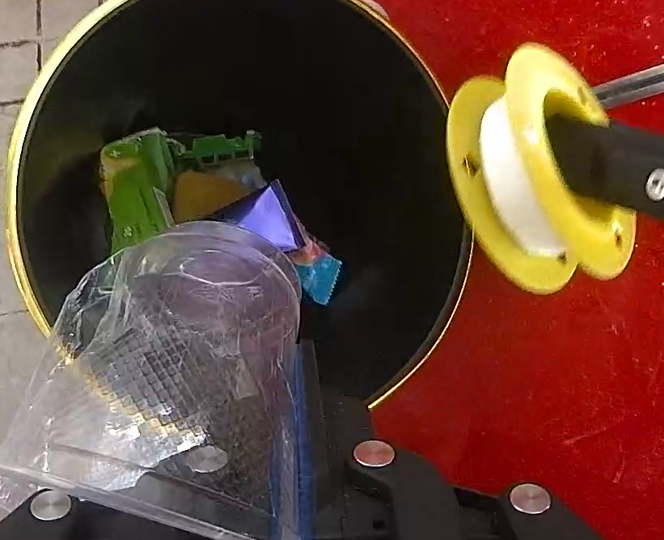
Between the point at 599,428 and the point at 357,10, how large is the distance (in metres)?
0.340

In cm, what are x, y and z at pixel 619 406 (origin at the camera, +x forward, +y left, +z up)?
(31.4, -21.3, -10.2)

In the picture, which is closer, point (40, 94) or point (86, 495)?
point (86, 495)

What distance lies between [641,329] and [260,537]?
12.38 inches

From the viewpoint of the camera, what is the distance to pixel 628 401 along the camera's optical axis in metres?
0.306

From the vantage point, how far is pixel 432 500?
7.4 cm

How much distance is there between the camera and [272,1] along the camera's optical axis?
0.850ft

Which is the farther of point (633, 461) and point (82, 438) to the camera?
point (633, 461)

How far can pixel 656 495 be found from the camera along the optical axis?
0.926 ft

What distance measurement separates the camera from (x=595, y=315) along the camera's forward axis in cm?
32.7

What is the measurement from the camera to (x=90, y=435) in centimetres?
7.7

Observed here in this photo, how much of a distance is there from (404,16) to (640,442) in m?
0.435

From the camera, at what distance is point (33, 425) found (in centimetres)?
7.9

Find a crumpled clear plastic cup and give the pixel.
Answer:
(183, 376)

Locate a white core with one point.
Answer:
(511, 178)

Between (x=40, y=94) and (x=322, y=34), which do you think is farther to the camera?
(x=322, y=34)

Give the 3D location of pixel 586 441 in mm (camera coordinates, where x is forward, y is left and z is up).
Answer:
(343, -205, -137)

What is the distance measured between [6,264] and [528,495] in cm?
74.0

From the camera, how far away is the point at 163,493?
7.0 centimetres
